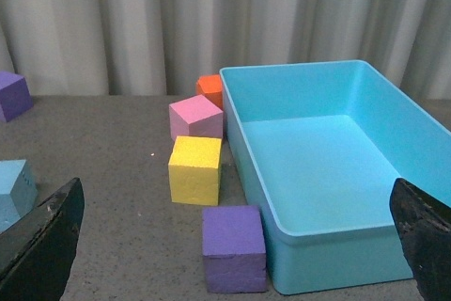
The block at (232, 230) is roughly 5.6 cm across.
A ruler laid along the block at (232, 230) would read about 8.1 cm.
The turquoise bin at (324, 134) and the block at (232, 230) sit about 29.5 cm from each other.
